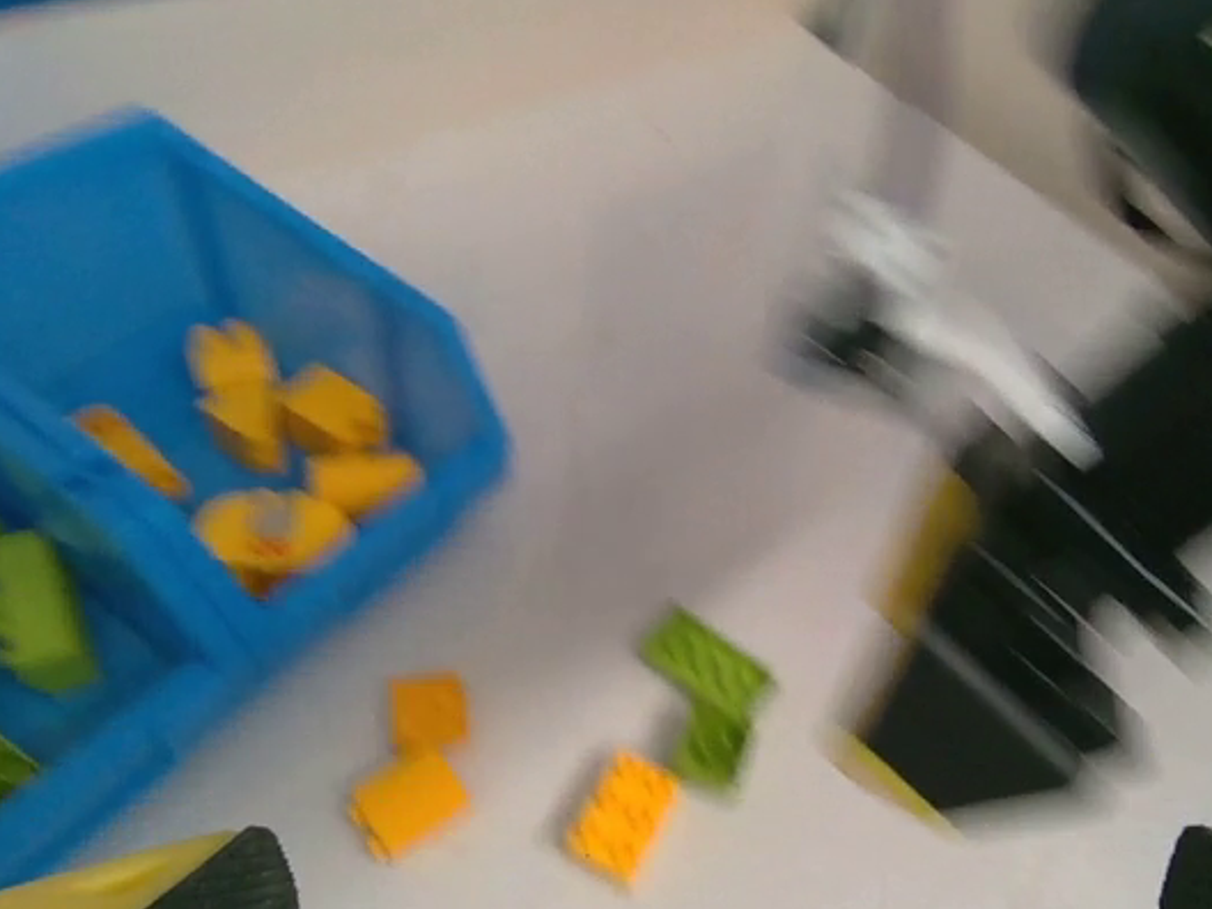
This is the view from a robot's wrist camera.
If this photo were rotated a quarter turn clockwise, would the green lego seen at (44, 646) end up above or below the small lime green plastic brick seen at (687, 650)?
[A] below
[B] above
B
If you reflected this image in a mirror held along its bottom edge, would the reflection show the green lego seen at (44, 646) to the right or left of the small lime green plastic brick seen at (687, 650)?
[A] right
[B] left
B
